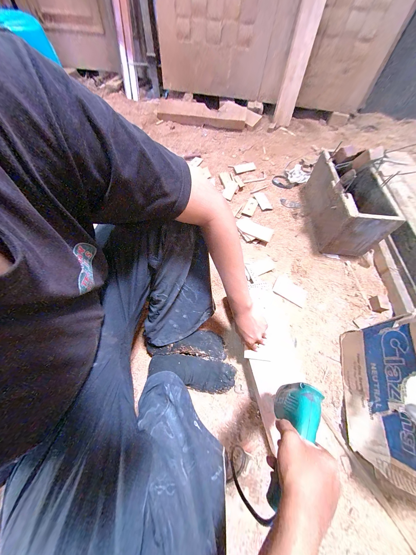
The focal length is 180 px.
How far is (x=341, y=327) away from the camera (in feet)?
2.145

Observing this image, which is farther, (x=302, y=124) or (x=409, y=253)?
(x=302, y=124)

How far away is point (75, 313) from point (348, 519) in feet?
2.543

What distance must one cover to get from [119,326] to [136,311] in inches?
1.82

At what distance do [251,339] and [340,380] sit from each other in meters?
0.353

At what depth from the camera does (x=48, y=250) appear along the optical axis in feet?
0.643

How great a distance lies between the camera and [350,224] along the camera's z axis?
25.45 inches

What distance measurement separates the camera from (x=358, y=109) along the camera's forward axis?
4.340 feet

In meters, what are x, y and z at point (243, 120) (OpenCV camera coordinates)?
(0.260, -1.149, 1.336)

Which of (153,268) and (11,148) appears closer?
(11,148)

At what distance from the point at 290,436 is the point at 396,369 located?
0.389 metres

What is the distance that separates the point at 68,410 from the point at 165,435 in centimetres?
15.9

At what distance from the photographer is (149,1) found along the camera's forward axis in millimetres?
1184

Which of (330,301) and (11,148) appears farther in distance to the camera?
(330,301)

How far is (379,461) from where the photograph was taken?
0.445m

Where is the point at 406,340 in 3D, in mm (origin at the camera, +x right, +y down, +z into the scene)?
(494, 157, 453)

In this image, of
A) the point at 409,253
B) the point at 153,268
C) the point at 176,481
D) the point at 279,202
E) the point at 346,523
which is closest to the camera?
the point at 176,481

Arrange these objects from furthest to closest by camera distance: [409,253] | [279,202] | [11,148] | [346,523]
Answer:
1. [279,202]
2. [409,253]
3. [346,523]
4. [11,148]

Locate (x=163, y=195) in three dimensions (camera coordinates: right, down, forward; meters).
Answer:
(-0.066, -0.121, 0.269)

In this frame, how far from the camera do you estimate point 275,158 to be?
3.887 feet

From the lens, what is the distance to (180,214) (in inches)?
12.65

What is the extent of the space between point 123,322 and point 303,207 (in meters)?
0.983

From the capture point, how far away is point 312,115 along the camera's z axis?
145.5cm
